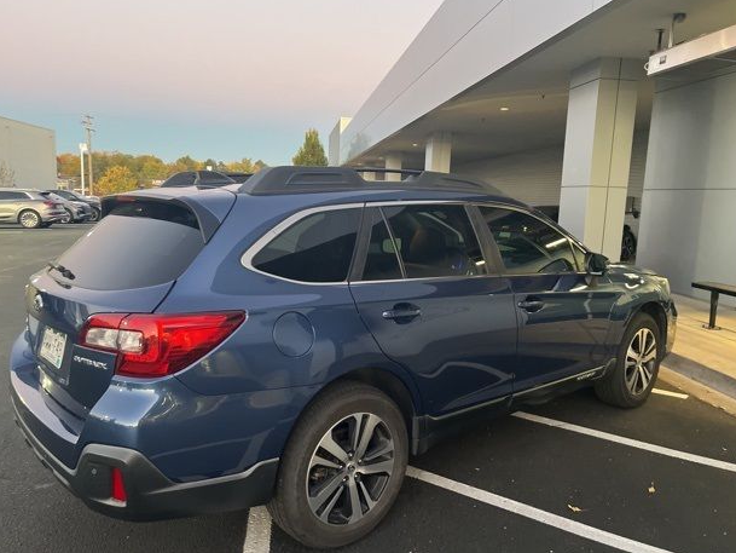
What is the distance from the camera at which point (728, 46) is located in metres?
6.00

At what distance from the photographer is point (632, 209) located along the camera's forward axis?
17.8m

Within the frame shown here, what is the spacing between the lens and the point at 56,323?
261 centimetres

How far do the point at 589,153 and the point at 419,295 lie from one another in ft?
25.2

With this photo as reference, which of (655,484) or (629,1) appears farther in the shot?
(629,1)

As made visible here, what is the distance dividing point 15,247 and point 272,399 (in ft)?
55.3

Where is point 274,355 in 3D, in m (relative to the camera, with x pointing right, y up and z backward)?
(-0.40, -0.33, -2.39)

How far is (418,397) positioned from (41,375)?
6.21 ft

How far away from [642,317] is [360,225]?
9.17ft

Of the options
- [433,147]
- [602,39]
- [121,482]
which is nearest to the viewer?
[121,482]

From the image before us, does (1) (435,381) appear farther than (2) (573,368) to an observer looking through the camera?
No

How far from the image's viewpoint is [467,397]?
3238mm

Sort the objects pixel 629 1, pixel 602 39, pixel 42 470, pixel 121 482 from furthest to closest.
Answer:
pixel 602 39, pixel 629 1, pixel 42 470, pixel 121 482

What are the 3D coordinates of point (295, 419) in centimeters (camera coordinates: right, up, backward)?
(-32, -63, -247)

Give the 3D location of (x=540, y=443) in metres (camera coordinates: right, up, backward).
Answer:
(1.20, -1.16, -3.93)

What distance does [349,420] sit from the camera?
8.88 feet

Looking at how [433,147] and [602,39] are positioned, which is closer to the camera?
[602,39]

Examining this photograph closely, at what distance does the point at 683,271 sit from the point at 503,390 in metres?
7.52

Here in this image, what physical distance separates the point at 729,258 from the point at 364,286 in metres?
8.05

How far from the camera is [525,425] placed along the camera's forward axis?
4.24 m

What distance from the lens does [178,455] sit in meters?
2.23

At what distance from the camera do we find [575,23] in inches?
303

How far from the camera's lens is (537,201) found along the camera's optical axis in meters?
28.9
